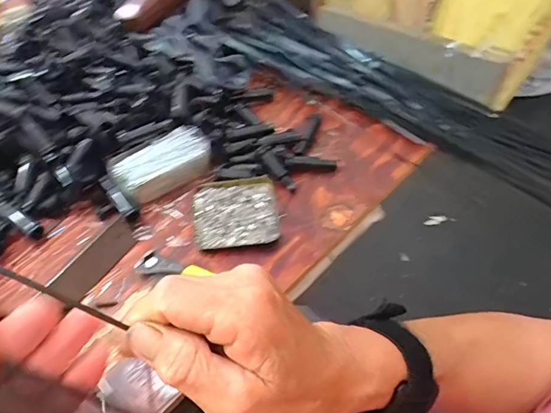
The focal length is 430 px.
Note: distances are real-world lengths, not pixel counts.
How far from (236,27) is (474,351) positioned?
0.57 metres

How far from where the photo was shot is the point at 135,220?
0.50 meters

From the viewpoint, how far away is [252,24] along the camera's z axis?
67.4cm

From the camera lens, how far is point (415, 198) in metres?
1.35

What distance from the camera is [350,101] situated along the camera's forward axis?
1.978 feet

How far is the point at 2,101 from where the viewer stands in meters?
0.55

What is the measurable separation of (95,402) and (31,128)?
0.45 meters

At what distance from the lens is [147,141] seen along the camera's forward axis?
531 mm

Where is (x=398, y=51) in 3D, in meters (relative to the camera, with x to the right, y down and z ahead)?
(0.164, -0.208, 0.604)

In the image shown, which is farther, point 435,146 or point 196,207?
point 435,146

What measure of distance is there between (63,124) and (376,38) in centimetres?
44.1

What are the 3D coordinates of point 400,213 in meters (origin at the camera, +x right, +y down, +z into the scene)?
(0.389, 0.022, 1.405)

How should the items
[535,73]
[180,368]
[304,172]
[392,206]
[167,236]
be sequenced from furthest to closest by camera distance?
[535,73]
[392,206]
[304,172]
[167,236]
[180,368]

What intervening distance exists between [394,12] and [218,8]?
117.6 cm

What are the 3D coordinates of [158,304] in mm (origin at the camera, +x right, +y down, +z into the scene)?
(-55, 46, 197)

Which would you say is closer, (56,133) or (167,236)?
(167,236)

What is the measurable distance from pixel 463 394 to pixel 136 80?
0.56m

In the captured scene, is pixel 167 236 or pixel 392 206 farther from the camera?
pixel 392 206

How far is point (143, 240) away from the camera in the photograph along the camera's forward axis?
49.4cm

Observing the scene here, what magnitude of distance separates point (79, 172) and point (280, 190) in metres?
0.24

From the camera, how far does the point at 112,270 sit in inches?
18.77

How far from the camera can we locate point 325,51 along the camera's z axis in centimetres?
62.5

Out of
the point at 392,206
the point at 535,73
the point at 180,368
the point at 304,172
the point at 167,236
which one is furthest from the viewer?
the point at 535,73
